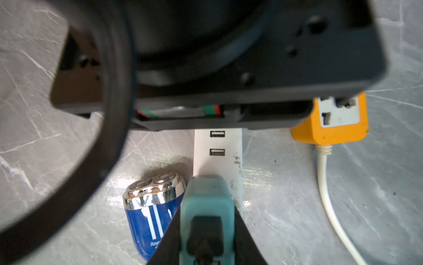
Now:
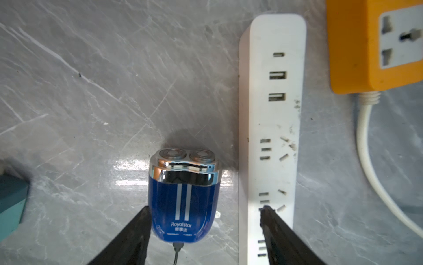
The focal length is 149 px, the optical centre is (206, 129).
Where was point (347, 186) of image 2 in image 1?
[313, 230]
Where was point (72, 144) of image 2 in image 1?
[73, 160]
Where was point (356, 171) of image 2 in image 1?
[321, 216]
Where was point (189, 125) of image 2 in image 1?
[168, 154]
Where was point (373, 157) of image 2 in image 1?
[337, 204]
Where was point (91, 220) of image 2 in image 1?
[75, 229]
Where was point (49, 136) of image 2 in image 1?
[57, 151]
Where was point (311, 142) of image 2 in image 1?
[276, 182]
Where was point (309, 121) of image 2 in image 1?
[273, 162]
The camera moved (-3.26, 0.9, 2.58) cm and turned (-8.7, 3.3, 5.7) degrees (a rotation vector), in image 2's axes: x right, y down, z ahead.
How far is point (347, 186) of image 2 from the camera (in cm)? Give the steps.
Same point in image 1: (313, 230)
Lens distortion: small, but non-square pixels can throw off triangulation
Depth ~ 15.4 cm
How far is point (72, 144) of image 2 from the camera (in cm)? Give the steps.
Same point in image 1: (73, 160)
Lens distortion: small
Corrected for the turn = (73, 160) rotated by (8.7, -3.3, -5.7) degrees = (64, 152)
Shift in x = 64 - 72 = -8 px, too small to triangulate
Depth ~ 12.8 cm
